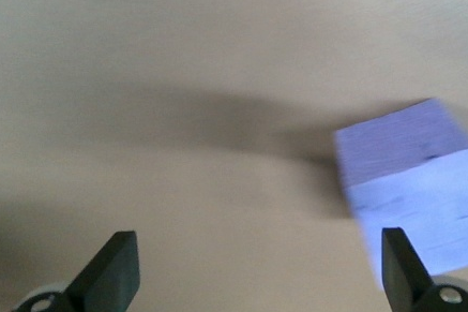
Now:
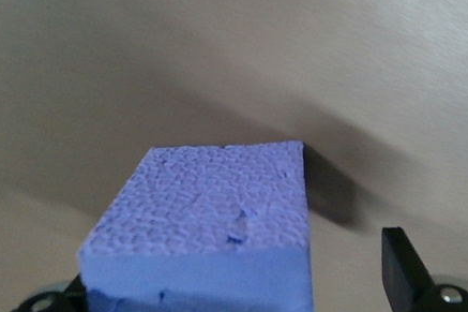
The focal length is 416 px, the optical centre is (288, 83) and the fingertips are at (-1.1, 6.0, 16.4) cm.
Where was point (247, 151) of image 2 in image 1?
[402, 114]
